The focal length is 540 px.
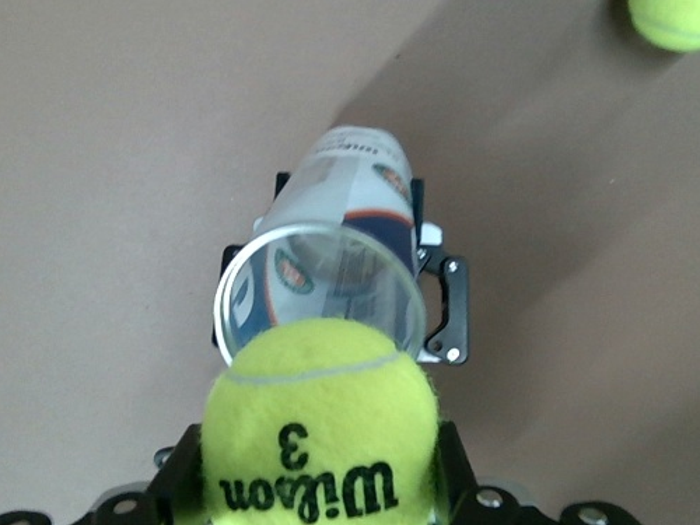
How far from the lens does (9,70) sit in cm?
36.6

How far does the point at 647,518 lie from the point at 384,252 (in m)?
0.51

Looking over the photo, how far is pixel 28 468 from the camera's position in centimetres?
55.9

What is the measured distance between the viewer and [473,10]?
326mm

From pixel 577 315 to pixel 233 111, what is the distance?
0.30 metres

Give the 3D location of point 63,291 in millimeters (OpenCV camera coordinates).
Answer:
(-237, 24, 449)

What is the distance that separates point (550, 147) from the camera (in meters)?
0.36

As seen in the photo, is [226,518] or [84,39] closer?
[226,518]

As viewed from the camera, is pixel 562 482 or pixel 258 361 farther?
pixel 562 482

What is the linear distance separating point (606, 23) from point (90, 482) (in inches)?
24.09

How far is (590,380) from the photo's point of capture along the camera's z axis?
1.489 ft

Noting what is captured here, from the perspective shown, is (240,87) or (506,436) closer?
(240,87)

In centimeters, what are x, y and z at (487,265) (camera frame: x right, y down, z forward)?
(10.4, 0.2, 41.0)

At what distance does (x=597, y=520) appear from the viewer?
102 mm

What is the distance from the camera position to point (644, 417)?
46.8 centimetres

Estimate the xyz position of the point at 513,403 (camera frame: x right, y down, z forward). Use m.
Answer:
(0.142, 0.123, 0.472)

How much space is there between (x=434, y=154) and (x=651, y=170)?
0.15 meters

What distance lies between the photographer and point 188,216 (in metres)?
0.41

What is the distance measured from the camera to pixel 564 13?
322 millimetres

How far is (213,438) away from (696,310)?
41.0cm

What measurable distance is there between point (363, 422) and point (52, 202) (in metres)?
0.37

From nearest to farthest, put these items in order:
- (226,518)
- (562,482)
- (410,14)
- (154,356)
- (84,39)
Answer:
(226,518) → (410,14) → (84,39) → (154,356) → (562,482)

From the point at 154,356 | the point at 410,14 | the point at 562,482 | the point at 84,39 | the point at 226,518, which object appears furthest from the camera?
the point at 562,482
